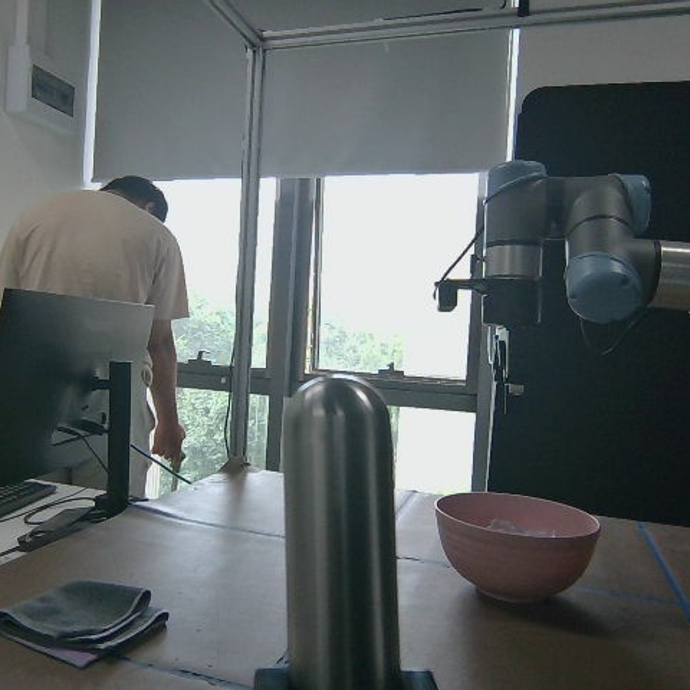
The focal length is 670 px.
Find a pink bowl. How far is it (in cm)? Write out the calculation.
Pixel: (522, 546)
Endpoints: (440, 538), (590, 557)
Size in pixels = √((590 - 440)² + (557 - 538)²) = 151 px
Real size ≈ 16.7 cm
Depth = focal length × real size / size in pixels = 670 × 16.7 / 151 = 74.1 cm
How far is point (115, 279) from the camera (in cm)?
183.9
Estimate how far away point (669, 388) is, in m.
2.020
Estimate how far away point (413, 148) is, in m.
2.463
